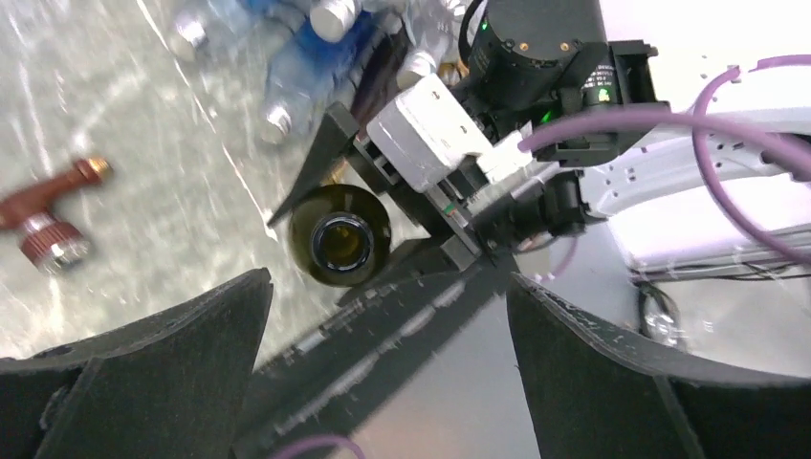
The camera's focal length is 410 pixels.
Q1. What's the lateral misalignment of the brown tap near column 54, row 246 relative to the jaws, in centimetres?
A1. 26.3 centimeters to the left.

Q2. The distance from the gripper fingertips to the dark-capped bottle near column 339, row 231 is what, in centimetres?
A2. 12.8 centimeters.

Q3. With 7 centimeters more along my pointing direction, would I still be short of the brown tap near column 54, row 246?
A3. Yes.

